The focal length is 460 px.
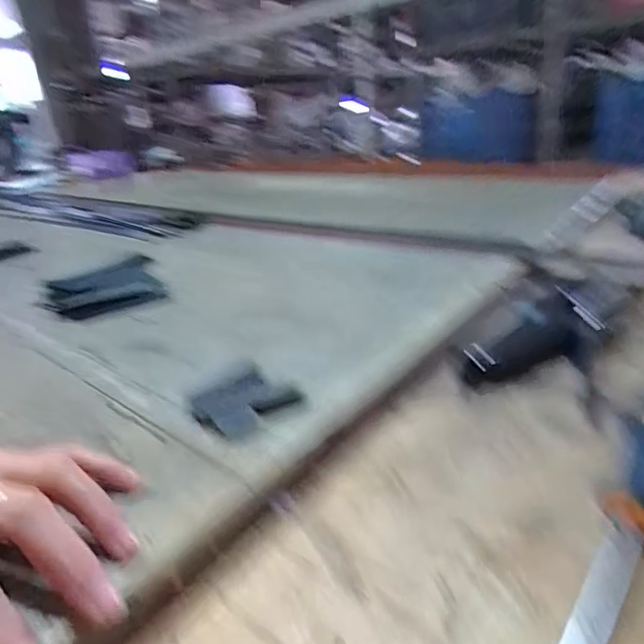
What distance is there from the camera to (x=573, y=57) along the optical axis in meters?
2.328

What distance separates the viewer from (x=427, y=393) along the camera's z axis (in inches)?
12.31

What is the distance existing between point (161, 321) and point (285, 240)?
287 mm

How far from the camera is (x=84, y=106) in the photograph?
94.03 inches

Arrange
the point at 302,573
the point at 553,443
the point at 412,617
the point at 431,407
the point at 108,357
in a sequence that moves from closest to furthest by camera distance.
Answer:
the point at 412,617, the point at 302,573, the point at 553,443, the point at 431,407, the point at 108,357

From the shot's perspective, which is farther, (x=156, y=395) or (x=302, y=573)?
(x=156, y=395)

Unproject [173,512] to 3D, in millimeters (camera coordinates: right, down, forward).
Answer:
(-72, 92, 221)

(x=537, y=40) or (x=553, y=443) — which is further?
(x=537, y=40)

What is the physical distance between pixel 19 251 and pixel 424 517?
2.514 ft

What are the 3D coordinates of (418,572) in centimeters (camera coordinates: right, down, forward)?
(4.2, 10.9, 19.9)

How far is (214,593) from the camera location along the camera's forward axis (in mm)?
199

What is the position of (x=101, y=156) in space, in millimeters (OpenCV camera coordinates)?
(-999, -749, 2075)

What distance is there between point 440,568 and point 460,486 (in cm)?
5.1

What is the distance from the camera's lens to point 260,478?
243 mm

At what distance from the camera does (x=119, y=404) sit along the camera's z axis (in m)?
0.307

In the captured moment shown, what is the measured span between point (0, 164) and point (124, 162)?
22.57 inches

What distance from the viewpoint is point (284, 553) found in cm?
21.6

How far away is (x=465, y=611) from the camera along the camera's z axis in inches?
7.24

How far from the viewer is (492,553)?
0.206 metres

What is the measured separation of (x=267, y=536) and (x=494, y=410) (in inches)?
6.32

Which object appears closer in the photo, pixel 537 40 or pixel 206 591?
pixel 206 591

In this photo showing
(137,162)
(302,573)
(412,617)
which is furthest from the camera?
(137,162)

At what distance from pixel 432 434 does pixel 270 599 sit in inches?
5.17
